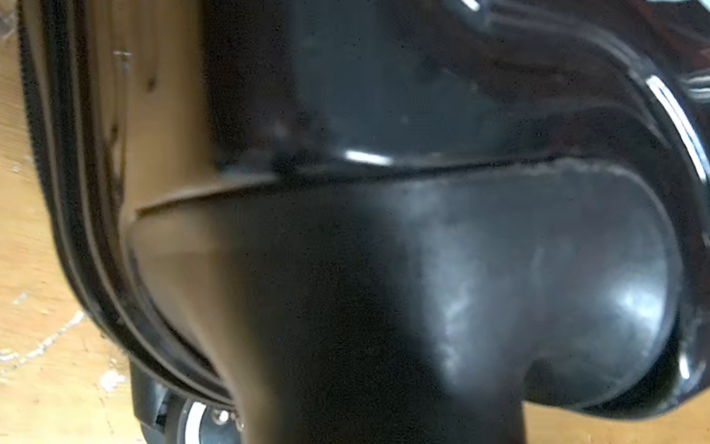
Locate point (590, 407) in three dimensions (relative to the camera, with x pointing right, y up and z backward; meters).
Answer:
(0.041, -0.030, -0.090)

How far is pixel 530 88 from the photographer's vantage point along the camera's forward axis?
65 millimetres

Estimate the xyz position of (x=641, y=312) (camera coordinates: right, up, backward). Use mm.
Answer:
(45, -13, -79)

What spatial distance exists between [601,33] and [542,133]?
2.2 centimetres

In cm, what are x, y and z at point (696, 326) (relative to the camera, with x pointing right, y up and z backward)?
(5.9, -1.7, -8.7)

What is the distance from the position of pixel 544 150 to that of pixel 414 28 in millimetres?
22

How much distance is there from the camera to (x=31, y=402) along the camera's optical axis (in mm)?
246

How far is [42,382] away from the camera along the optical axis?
0.812 ft

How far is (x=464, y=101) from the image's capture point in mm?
61

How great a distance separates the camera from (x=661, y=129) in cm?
7.8

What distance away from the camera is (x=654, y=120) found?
7.7 cm

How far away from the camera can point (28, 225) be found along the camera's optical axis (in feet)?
0.802

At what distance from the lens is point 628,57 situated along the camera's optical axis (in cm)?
7.6

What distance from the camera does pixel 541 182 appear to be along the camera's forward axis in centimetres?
6.5

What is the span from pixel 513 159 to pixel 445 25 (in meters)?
0.017
